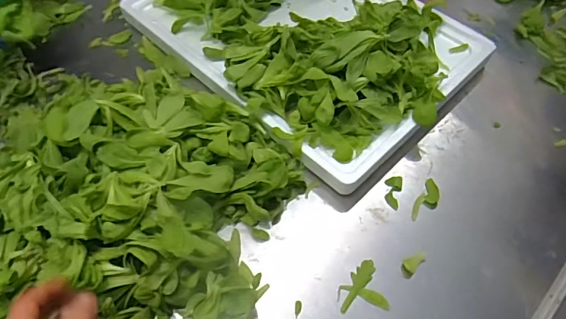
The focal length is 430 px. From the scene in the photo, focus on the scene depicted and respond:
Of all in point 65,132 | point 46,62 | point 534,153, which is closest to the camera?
point 65,132

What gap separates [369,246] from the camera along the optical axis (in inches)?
21.33

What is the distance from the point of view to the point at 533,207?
0.567m

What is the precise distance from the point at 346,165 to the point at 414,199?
0.337ft

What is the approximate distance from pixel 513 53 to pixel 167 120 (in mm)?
586

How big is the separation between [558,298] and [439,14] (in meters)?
0.468

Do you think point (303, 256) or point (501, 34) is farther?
point (501, 34)

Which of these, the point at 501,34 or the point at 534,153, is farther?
the point at 501,34

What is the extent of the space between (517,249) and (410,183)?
154 mm

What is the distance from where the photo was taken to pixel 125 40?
0.753m

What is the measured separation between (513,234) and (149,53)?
24.43 inches

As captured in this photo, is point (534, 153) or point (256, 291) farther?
point (534, 153)

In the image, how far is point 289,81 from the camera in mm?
591

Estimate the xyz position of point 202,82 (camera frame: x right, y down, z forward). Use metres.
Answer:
(-0.129, -0.124, 0.695)

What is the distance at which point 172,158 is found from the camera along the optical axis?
51.8 cm

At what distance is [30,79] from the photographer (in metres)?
0.683

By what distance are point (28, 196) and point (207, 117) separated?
0.763 ft

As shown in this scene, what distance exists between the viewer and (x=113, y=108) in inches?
21.58

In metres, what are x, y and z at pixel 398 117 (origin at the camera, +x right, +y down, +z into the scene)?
(0.162, -0.058, 0.596)

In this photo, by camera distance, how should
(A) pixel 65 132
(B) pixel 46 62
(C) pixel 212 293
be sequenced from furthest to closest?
1. (B) pixel 46 62
2. (A) pixel 65 132
3. (C) pixel 212 293

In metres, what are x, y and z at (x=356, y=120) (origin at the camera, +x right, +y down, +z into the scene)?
(0.104, -0.054, 0.600)

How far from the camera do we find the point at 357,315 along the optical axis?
49.4 centimetres

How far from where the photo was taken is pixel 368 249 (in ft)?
1.771
